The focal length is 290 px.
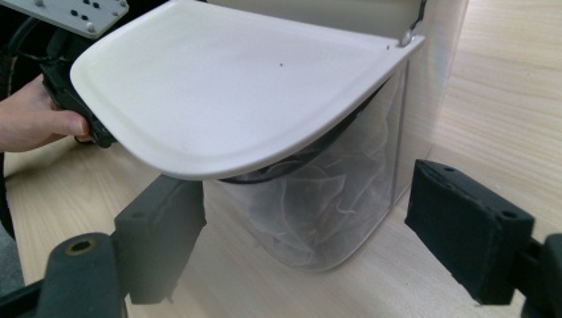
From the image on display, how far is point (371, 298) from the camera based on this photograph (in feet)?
0.53

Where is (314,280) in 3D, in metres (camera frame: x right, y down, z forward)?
(0.021, 0.075, 0.176)

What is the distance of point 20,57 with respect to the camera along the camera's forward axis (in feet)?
0.85

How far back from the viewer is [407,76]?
0.354ft

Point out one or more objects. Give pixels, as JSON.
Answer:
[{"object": "lid", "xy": [245, 85]}, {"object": "clear bin", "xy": [318, 204]}]

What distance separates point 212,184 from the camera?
0.809ft

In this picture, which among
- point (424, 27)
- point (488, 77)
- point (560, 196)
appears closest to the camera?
point (424, 27)

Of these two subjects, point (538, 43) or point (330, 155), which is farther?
point (538, 43)

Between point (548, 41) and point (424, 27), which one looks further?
point (548, 41)

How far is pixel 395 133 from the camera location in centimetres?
12.7

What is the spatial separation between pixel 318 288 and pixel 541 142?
17.7 cm

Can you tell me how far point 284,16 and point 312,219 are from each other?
9.7cm

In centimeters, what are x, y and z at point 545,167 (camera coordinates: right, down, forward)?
(16.7, 0.6, 18.1)

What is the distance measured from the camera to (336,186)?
0.12 metres

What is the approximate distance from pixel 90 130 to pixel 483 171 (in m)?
0.31

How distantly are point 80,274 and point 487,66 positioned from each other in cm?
30.6

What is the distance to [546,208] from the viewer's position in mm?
166

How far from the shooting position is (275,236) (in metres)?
0.14
